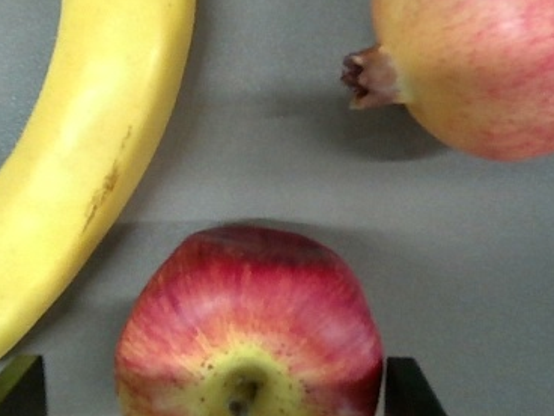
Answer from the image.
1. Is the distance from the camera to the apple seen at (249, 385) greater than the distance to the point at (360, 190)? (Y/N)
N
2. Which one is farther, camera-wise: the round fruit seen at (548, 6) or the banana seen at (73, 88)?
The banana sits farther back.
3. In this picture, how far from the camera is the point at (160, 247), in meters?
About 0.199 m from the camera.
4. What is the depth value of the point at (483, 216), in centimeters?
Roughly 19.7 cm.
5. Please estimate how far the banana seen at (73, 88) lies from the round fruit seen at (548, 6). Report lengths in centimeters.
That's roughly 11.7 cm.
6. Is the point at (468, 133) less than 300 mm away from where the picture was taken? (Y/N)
Y
